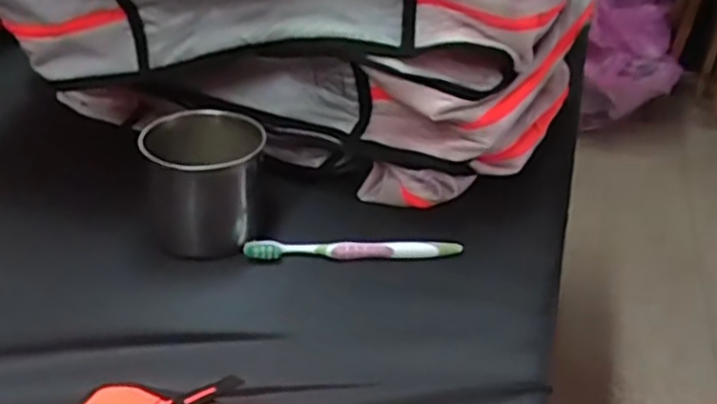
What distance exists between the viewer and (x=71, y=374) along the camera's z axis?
458 millimetres

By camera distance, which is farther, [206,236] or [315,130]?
[315,130]

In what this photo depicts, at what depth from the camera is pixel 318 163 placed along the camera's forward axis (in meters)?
0.680

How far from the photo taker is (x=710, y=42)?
2.487 m

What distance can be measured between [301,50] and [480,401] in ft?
1.078

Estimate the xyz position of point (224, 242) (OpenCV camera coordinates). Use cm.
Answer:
(-11.5, 3.5, 58.8)

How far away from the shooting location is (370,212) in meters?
0.677

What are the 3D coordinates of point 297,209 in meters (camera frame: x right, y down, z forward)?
(-0.062, 0.007, 0.692)

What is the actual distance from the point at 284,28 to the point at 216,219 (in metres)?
0.172

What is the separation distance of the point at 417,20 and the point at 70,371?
388 mm

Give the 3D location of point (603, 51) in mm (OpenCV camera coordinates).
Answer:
(944, -580, 2647)

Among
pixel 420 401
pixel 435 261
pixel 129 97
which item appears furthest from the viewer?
pixel 129 97

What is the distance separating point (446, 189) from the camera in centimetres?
65.8

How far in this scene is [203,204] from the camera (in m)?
0.569

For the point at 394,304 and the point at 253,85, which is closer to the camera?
the point at 394,304

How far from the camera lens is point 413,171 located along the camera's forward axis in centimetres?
62.4

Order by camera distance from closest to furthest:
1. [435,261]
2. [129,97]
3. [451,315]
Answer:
[451,315] → [435,261] → [129,97]

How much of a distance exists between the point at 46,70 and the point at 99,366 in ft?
1.011

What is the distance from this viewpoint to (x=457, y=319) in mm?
540

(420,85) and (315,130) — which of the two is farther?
(315,130)

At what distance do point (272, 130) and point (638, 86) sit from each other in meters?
2.395

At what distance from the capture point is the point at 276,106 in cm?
67.8

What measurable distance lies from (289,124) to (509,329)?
0.288 metres
